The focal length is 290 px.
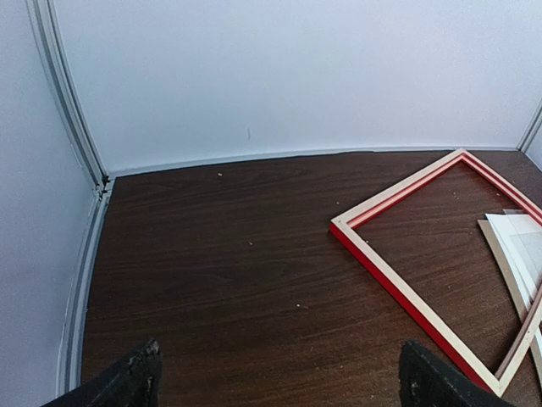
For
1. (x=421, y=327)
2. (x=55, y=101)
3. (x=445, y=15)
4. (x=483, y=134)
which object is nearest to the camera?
(x=421, y=327)

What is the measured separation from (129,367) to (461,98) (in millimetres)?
729

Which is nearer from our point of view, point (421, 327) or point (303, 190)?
point (421, 327)

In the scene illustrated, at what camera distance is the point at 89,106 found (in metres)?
0.398

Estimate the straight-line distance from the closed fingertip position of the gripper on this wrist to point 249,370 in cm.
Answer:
21.9

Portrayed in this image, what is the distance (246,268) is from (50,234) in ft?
0.918

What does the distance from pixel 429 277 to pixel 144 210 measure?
448mm

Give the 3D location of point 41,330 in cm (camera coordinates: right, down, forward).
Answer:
(-27.9, 13.9, 23.6)

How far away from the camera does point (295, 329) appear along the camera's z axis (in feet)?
1.018

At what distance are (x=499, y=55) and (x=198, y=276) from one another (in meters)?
0.767

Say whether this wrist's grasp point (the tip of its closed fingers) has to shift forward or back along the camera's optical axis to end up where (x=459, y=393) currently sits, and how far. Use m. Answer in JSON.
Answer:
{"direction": "back", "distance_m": 0.038}

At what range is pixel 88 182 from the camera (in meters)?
0.431

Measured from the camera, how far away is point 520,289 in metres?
0.339

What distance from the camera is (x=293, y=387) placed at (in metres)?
0.264

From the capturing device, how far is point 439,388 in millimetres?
63

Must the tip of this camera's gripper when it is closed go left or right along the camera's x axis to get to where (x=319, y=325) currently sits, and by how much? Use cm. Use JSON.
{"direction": "right", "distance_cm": 4.8}

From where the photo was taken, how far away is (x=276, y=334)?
1.002 ft

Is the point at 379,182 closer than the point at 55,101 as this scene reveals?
No

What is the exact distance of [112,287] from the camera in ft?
1.079

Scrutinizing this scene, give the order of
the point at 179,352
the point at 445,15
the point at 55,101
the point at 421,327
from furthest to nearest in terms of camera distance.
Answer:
the point at 445,15, the point at 55,101, the point at 421,327, the point at 179,352

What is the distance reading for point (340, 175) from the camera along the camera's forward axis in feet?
1.662

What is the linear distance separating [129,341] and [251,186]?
30.4 centimetres

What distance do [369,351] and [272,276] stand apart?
153mm

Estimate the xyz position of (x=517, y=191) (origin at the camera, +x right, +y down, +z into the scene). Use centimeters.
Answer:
(53.5, -4.7, 48.0)

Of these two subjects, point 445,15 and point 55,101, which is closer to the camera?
point 55,101

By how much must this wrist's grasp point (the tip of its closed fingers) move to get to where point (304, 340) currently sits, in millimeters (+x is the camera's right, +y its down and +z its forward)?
(29, 93, 208)

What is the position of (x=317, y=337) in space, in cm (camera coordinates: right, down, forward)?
(4.5, 14.4, 30.4)
